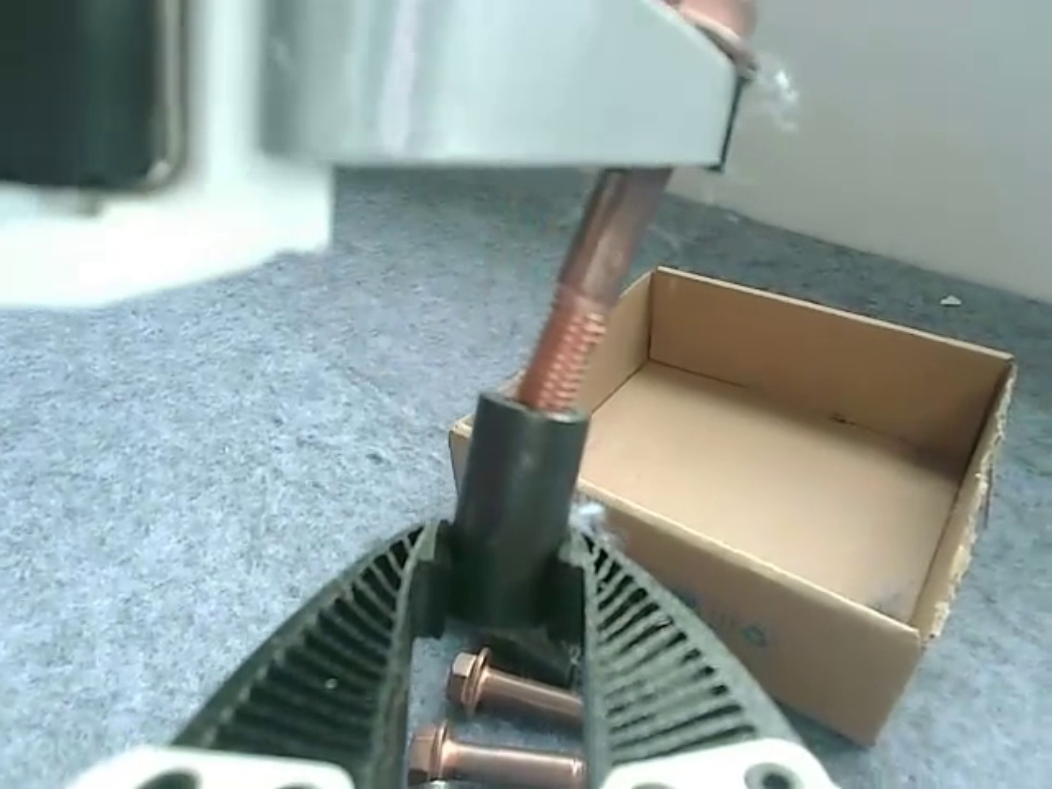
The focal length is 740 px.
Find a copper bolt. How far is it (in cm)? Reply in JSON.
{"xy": [477, 682], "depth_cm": 21.8}
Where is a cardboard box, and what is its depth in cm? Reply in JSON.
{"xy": [791, 452], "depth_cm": 31.3}
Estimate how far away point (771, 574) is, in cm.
19.5
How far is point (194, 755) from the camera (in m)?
0.073
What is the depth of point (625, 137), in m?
0.088
